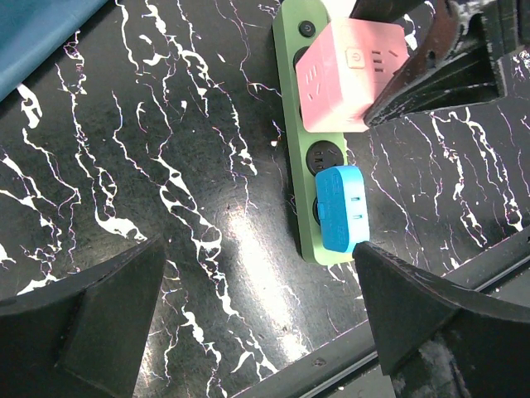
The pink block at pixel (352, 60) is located 13.6 centimeters from the end effector's fingertips.
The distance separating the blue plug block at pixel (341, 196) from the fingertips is 10.3 centimeters.
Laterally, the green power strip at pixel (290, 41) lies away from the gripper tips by 2.3 centimeters to the right.
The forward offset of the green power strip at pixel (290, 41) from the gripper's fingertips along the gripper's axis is 22.1 centimeters.
